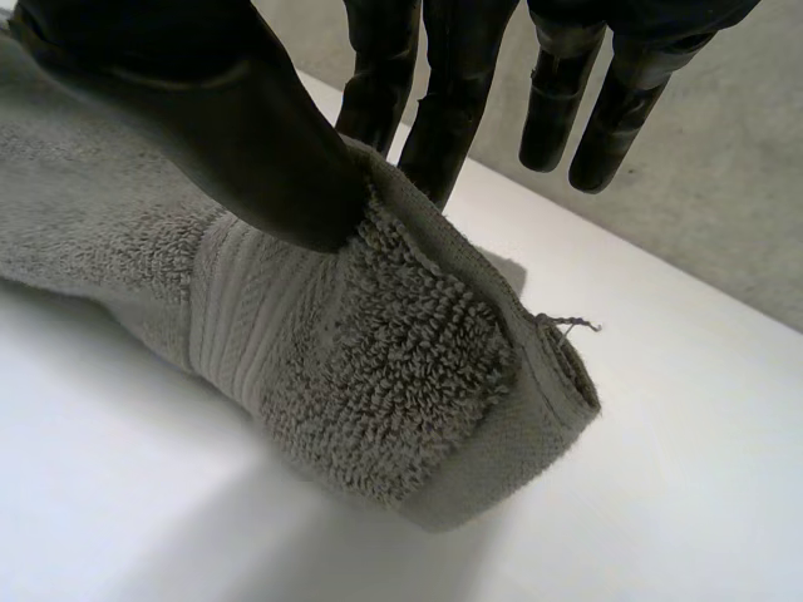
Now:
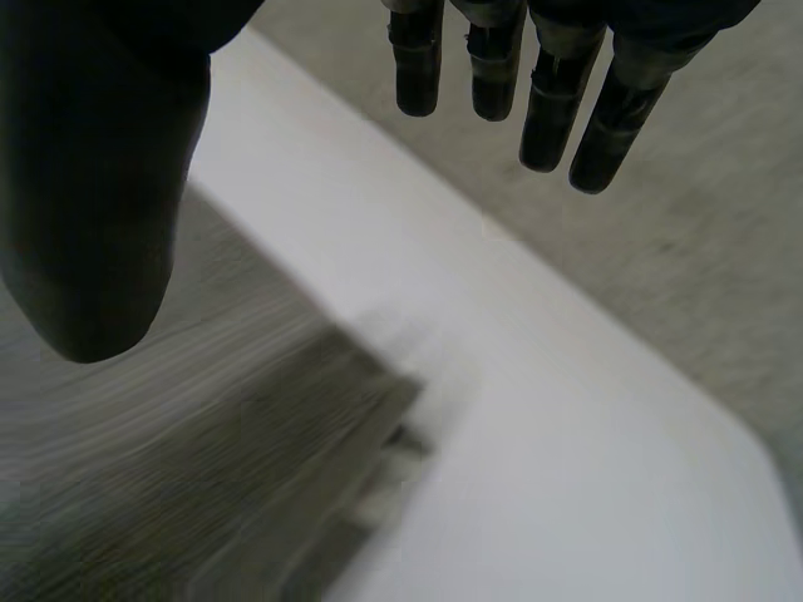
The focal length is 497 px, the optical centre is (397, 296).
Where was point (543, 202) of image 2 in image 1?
[664, 206]
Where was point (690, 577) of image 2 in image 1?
out of view
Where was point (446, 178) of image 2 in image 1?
[554, 199]
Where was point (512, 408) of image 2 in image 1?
[696, 421]
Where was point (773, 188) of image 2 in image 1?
out of view
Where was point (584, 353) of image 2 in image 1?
[747, 355]
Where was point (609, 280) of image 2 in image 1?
[752, 275]
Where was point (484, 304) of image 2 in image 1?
[633, 317]
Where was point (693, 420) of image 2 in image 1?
out of view
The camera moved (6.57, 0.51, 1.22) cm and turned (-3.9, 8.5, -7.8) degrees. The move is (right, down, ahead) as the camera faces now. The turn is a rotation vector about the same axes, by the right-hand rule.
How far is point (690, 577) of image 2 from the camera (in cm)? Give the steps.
In image 1: out of view, so can't triangulate
Estimated depth ≈ 36.7 cm
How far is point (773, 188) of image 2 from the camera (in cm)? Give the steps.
In image 1: out of view, so can't triangulate
Estimated depth ≈ 51.5 cm
